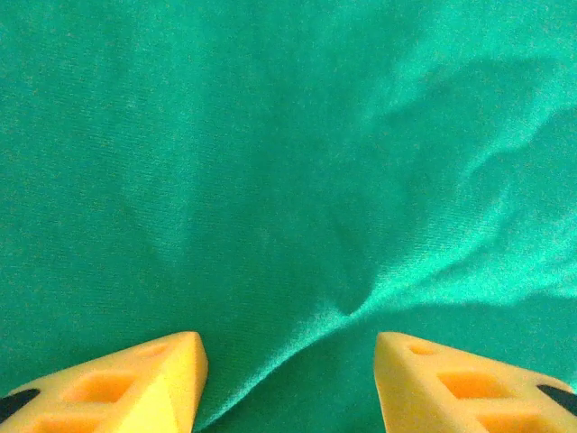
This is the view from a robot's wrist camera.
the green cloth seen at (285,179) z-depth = 3.7 inches
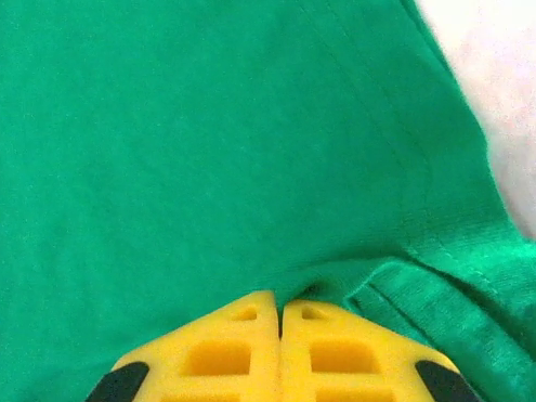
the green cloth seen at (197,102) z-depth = 5.1 inches
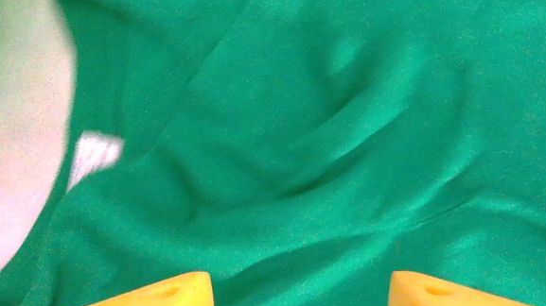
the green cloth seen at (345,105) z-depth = 7.9 inches
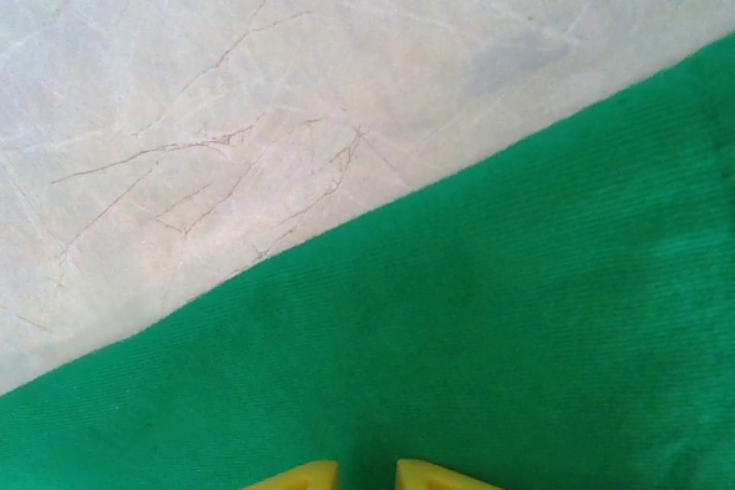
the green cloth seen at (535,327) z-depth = 3.0 inches
